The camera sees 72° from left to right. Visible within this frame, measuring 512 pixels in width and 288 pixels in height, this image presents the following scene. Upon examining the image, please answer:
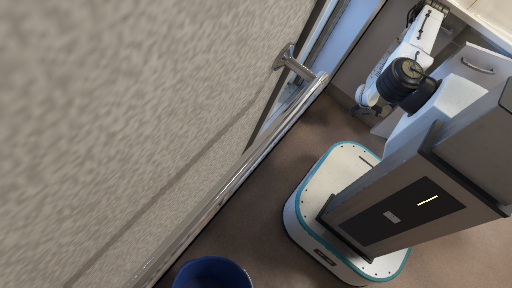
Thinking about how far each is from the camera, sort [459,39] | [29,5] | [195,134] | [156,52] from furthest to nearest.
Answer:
[459,39] → [195,134] → [156,52] → [29,5]

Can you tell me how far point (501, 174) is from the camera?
76.3cm

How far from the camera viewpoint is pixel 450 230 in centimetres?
95.3

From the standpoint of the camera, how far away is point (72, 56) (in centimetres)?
16.2

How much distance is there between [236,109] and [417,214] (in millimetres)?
721

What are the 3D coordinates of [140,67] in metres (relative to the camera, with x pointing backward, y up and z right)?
(-0.217, 0.047, -0.071)

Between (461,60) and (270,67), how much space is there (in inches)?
42.47

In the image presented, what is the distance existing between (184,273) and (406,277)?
103.6 cm

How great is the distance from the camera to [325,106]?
1959 millimetres

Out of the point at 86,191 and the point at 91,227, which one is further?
the point at 91,227

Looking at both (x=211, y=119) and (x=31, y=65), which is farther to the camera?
(x=211, y=119)

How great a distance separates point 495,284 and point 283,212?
1133 mm

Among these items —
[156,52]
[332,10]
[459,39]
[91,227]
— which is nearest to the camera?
[156,52]

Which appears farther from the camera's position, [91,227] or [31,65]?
[91,227]

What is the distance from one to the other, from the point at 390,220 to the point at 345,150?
19.72 inches

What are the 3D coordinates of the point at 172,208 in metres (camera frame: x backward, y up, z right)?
(-0.610, -0.111, -0.144)

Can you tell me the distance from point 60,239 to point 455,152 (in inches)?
31.31

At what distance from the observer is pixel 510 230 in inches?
74.13

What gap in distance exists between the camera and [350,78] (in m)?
1.799

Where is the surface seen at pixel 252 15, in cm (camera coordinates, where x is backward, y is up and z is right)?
(-31.5, 11.5, -0.3)

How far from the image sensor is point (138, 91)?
235 millimetres

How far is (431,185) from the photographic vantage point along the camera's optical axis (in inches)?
34.75

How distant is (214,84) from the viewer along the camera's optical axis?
35.5 centimetres
